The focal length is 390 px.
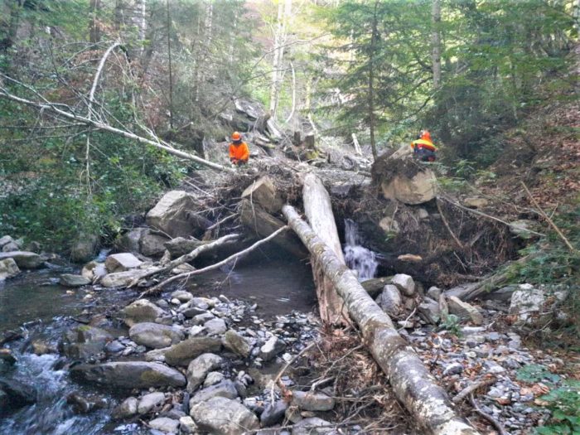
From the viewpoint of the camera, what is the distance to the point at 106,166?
9.52 m

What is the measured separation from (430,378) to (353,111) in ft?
23.5

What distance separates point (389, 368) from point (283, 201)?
17.6ft

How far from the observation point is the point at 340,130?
949cm

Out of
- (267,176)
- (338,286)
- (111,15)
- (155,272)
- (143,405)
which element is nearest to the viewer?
(143,405)

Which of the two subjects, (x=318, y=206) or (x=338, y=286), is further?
(x=318, y=206)

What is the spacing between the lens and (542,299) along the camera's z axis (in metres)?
4.77

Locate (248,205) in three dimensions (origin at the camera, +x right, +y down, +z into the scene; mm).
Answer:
(-899, -249, 8312)

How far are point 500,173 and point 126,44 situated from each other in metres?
10.6

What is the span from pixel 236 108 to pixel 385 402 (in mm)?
16630

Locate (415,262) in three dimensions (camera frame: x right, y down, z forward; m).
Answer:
(2.44, 0.87, 7.52)

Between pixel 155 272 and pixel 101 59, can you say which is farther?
pixel 101 59

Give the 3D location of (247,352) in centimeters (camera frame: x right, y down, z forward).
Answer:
(-56, 176, 505)

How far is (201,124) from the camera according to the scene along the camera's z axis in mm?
13664

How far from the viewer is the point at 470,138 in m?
9.66

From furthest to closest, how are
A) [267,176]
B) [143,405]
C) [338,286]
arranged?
[267,176]
[338,286]
[143,405]

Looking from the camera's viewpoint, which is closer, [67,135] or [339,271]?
[339,271]

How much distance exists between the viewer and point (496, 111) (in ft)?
29.6

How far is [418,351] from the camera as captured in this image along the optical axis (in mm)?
4488

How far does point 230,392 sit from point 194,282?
3.86m

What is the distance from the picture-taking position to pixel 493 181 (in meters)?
8.25

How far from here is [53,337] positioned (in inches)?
206

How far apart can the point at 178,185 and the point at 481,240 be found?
803 centimetres
